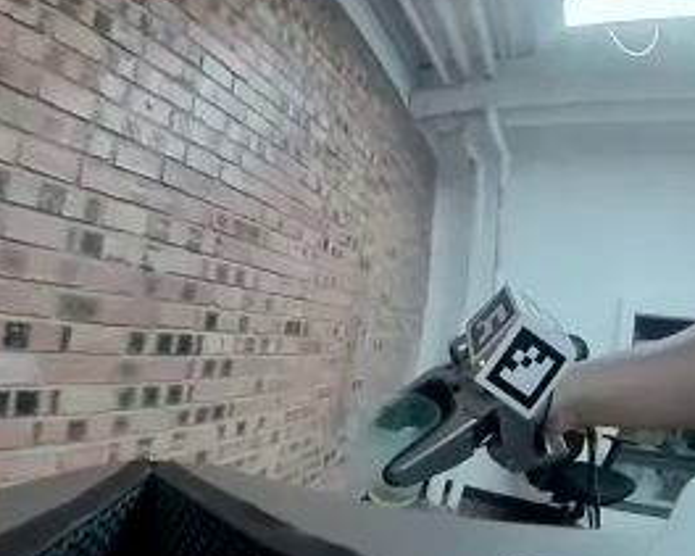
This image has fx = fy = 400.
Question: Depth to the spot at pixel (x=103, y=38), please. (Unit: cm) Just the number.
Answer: 55.7

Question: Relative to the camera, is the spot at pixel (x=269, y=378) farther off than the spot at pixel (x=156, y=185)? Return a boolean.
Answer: true

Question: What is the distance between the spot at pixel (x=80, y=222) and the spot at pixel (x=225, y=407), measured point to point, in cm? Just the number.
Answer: 64.1

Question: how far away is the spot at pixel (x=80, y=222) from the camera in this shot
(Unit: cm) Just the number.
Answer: 55.8

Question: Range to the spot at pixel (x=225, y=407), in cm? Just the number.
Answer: 100.2

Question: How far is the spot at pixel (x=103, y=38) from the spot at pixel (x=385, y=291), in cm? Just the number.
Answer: 177.9

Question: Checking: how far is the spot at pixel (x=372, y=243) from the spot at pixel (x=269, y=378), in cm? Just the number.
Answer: 91.4

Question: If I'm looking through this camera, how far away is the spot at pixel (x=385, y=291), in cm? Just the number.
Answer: 214.9

